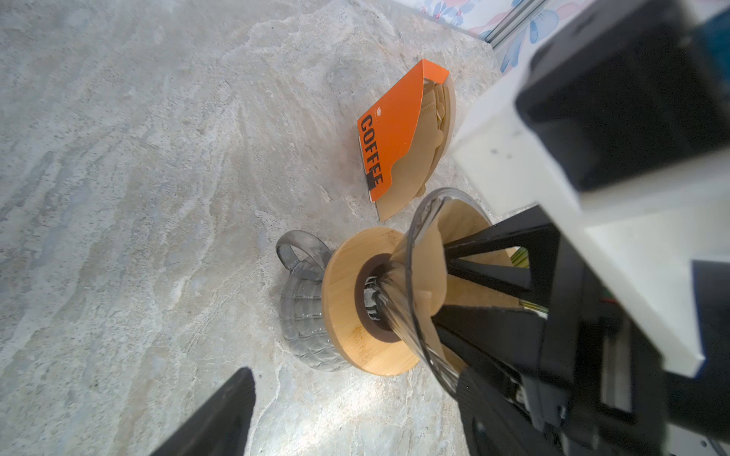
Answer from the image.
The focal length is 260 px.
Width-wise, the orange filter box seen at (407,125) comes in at 11.7 cm.
